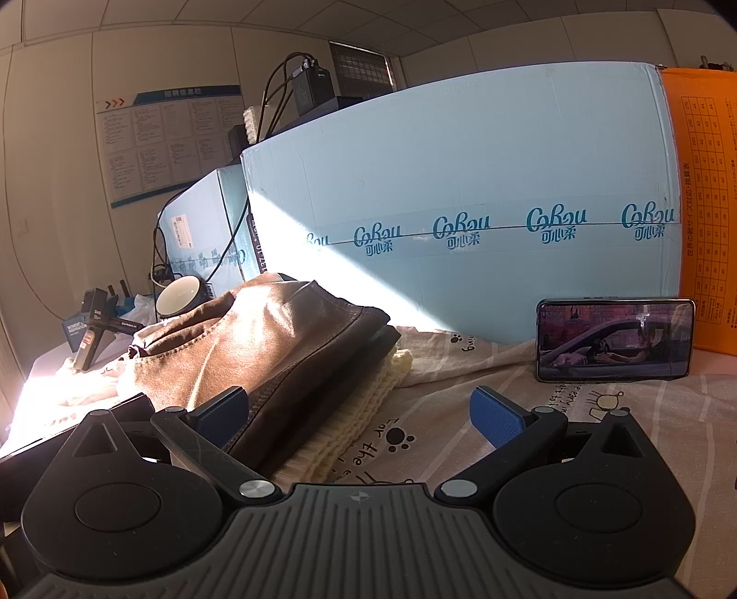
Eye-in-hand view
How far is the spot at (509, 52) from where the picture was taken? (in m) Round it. 2.6 metres.
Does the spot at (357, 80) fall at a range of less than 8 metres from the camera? Yes.
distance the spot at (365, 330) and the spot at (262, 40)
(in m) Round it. 3.2 metres.
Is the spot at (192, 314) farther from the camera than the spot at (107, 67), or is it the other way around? The spot at (107, 67).
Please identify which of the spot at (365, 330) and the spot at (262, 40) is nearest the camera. The spot at (365, 330).
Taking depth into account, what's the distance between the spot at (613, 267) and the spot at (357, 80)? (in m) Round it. 3.7 metres.
